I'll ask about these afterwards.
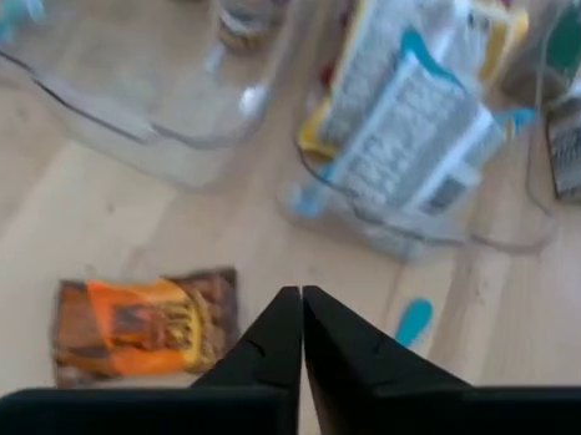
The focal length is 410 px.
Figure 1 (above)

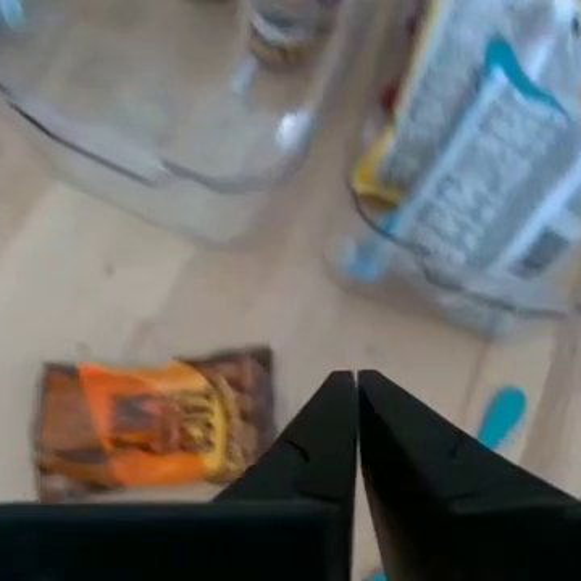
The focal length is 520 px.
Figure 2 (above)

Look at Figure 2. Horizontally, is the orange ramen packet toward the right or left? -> left
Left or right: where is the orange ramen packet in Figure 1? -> left
